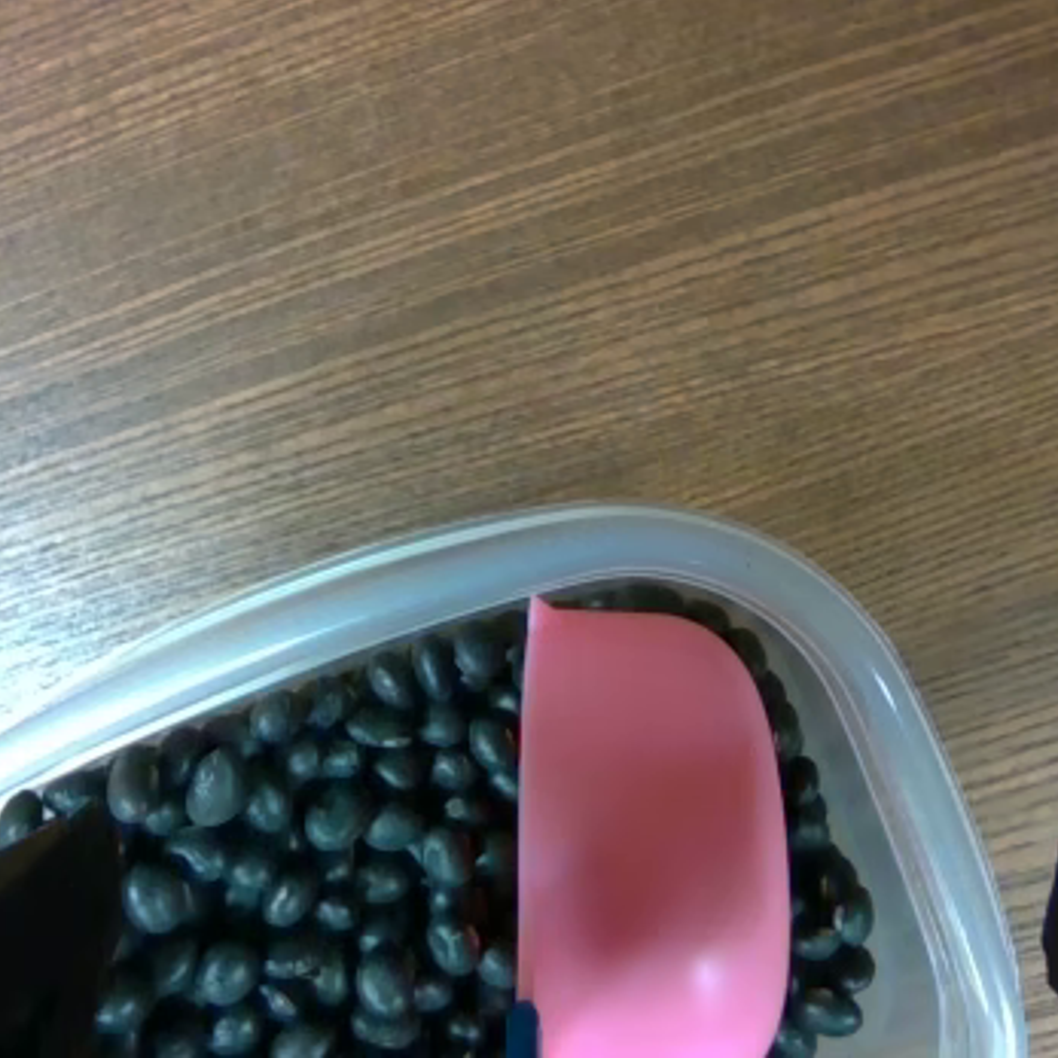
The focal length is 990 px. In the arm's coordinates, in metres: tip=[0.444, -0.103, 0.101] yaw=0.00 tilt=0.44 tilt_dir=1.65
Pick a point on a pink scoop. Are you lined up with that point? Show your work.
Pink scoop: at (632, 751)
Going straight down, the gripper lands at: (609, 781)
Gap right in the image ≈ 0.003 m
Gap up in the image ≈ 0.003 m
Image right, in the arm's axes = (cos(yaw), sin(yaw)) = (cos(0.00), sin(0.00)) = (1.000, 0.000)
Image up, in the arm's axes = (-sin(yaw), cos(yaw)) = (0.000, 1.000)
Move = gap right · image right + gap up · image up = 0.003 · (1.000, 0.000) + 0.003 · (0.000, 1.000) = (0.003, 0.003) m
Goal = tip + move = (0.444, -0.103) + (0.003, 0.003) = (0.447, -0.100) m
Distance to move = √(0.003² + 0.003²) = 0.004 m
Lined up (within 0.02 m)? 0.004 < 0.02, so yes
